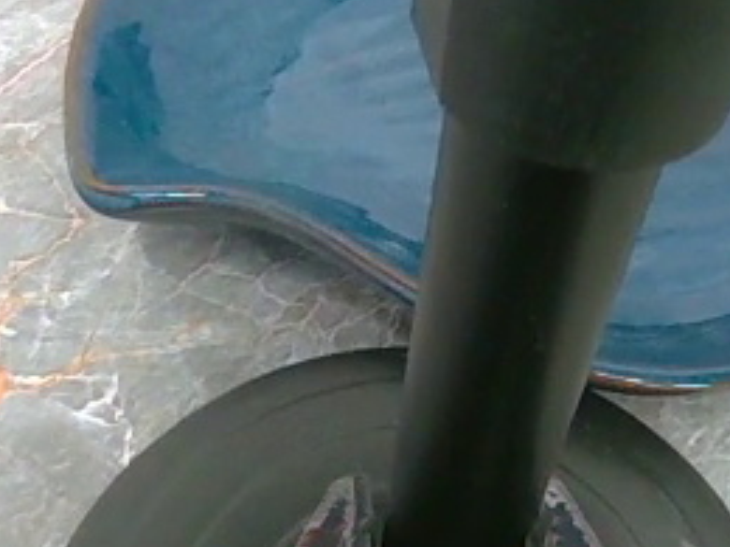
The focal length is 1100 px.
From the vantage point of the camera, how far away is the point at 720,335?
176 mm

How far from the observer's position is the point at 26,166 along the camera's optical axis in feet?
0.759

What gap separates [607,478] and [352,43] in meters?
0.106

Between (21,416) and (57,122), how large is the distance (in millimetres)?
71

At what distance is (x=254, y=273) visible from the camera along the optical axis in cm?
21.3

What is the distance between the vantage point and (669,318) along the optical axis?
0.186 meters

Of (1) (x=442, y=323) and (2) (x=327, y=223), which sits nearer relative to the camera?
(1) (x=442, y=323)

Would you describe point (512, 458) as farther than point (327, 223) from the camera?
No

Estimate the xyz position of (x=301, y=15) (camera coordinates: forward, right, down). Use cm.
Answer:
(22.9, -1.2, -5.2)

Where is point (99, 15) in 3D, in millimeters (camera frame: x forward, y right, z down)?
(209, -47, -46)

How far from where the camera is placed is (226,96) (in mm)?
209

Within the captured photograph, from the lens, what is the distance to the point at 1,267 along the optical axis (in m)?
0.216

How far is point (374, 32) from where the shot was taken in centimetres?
23.2

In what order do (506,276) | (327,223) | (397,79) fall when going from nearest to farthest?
(506,276)
(327,223)
(397,79)

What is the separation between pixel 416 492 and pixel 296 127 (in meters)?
0.119

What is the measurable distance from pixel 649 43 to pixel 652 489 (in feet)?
0.394

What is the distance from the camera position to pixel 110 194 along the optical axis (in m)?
0.186

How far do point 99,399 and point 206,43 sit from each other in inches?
2.72

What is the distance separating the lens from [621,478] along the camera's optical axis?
172 millimetres

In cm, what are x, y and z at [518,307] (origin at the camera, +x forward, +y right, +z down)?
(8.3, 1.2, 0.3)

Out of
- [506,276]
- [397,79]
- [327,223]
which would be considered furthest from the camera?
[397,79]

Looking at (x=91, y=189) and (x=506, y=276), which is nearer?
(x=506, y=276)

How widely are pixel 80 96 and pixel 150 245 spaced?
33 mm
